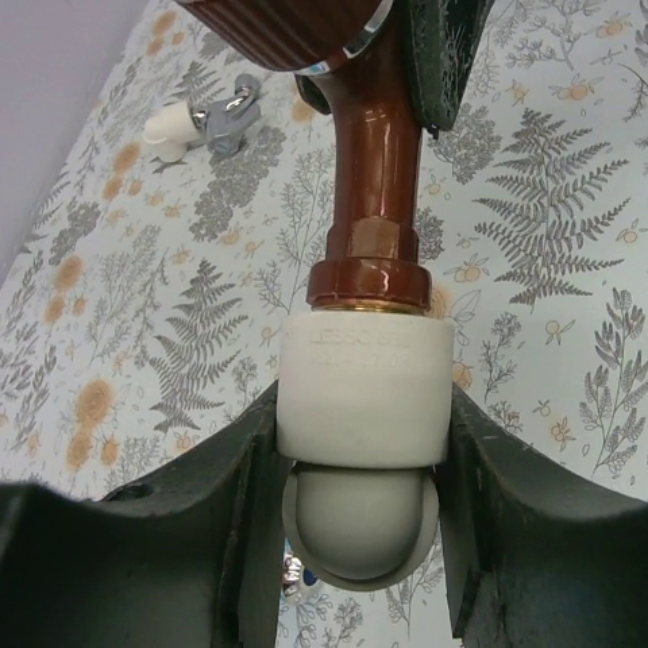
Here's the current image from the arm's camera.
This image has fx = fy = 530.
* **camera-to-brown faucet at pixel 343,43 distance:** 10.3 cm.
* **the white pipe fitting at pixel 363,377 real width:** 3.2 cm.
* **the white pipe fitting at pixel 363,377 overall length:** 5.6 cm.
